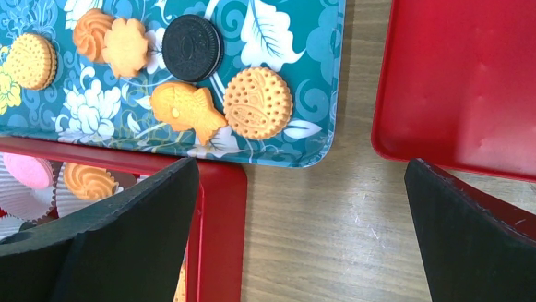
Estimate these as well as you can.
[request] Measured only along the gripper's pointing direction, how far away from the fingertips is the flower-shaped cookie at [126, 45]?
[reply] Around 15.6 cm forward.
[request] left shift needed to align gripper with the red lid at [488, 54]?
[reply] nope
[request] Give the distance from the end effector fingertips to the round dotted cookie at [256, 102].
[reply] 10.9 cm away.
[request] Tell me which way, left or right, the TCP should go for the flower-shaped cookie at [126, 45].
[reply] I'm going with left.
